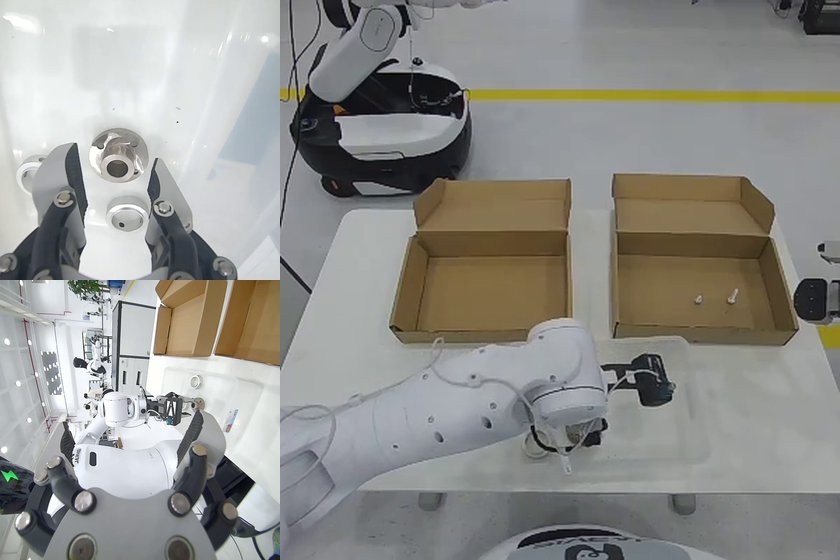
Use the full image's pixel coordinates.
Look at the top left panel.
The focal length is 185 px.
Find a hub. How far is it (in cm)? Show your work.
Pixel: (120, 150)
Endpoints: (89, 155), (148, 155)
Apparent size = 148 − 89 = 59 px
Actual size ≈ 5.4 cm
Depth = focal length × actual size ÷ apparent size = 185 × 5.4 ÷ 59 = 16.9 cm
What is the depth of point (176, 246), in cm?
7.3
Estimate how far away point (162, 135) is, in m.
0.167
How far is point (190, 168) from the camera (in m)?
0.183
